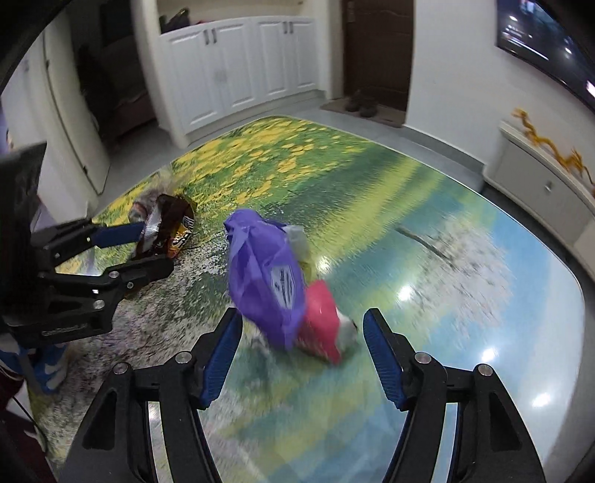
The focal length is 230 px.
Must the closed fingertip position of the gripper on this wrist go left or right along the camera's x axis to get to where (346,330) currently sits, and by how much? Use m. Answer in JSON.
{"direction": "right", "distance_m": 0.021}

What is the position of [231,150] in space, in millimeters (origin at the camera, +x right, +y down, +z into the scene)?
(-103, -146, 295)

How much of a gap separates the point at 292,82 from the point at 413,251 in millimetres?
2217

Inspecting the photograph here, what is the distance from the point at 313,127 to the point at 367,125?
141.5 cm

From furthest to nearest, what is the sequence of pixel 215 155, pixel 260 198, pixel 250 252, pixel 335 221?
pixel 215 155, pixel 260 198, pixel 335 221, pixel 250 252

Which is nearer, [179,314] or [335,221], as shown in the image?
[179,314]

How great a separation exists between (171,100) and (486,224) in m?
1.781

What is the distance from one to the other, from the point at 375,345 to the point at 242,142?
0.324 m

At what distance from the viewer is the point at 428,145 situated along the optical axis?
3.912 ft

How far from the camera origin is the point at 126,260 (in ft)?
0.600

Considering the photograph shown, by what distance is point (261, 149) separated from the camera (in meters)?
0.284

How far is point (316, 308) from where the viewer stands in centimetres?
11.1

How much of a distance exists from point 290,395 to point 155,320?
11.3cm

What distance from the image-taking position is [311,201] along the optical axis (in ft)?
0.680

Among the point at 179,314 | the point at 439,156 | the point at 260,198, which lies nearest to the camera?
the point at 179,314

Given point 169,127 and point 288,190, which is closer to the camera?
point 288,190

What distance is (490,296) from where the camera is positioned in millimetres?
131

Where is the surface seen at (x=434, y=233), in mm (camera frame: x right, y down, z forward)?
(112, -16, 173)

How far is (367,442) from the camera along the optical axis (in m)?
0.088

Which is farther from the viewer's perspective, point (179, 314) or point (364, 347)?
point (179, 314)

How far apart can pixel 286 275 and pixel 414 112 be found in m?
1.536

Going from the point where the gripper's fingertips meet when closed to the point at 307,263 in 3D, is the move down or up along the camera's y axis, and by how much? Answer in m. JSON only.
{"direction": "up", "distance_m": 0.028}

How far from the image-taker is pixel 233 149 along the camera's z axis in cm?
29.8

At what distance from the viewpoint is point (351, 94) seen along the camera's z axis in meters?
1.932

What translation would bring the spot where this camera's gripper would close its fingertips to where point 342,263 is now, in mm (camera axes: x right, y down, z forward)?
(28, -29, 34)

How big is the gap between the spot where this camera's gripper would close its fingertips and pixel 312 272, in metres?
0.039

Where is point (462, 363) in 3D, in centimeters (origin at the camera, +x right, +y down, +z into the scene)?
(10.1, 7.0, 10.7)
